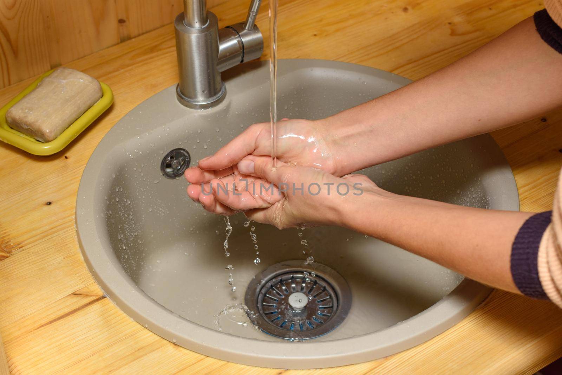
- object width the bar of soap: 5.5 cm
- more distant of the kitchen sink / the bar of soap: the kitchen sink
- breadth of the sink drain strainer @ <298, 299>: 11.9 cm
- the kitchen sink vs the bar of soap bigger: the kitchen sink
